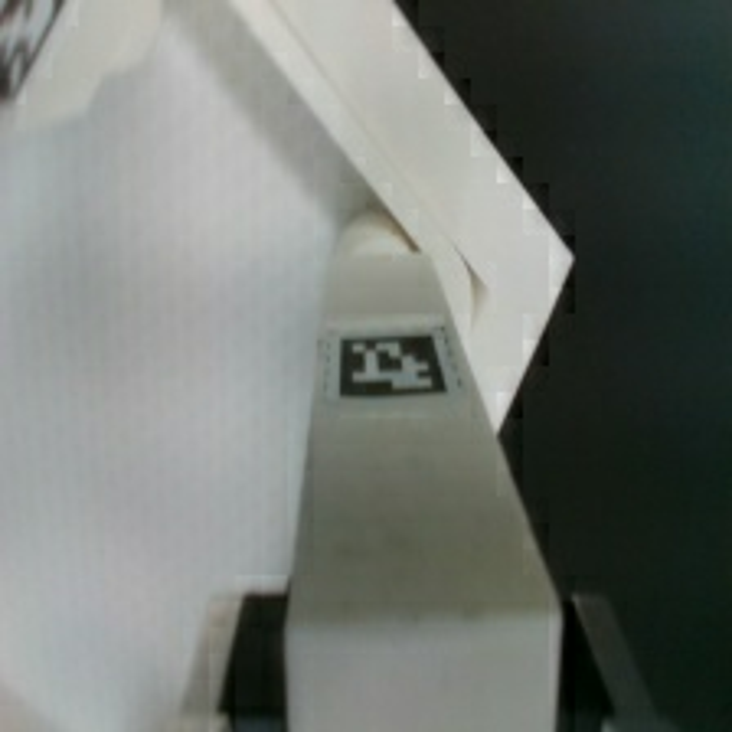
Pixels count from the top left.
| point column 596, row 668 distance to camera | 79 mm. |
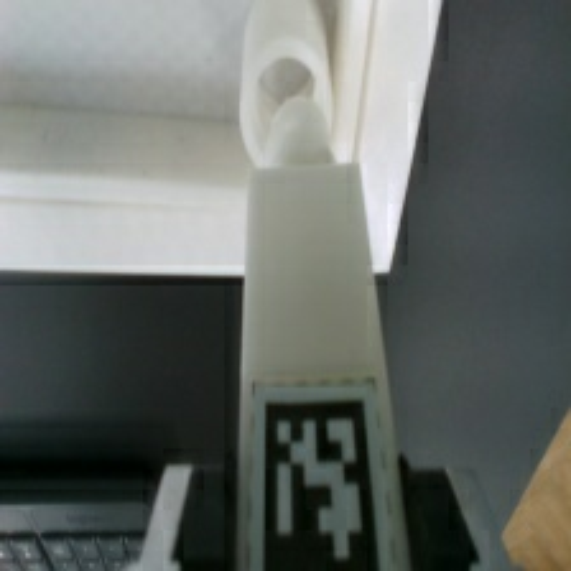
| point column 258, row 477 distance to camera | 75 mm. |
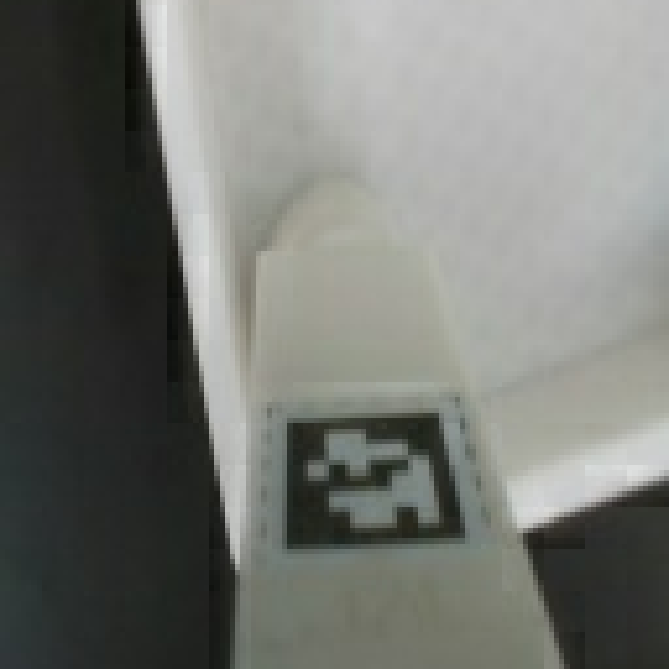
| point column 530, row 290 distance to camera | 177 mm. |
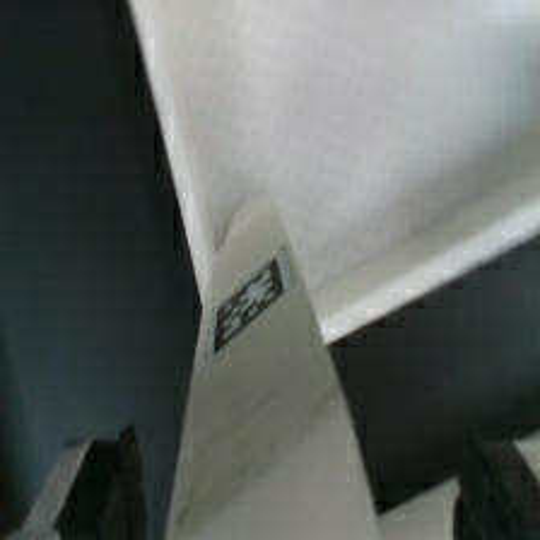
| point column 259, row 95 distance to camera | 177 mm. |
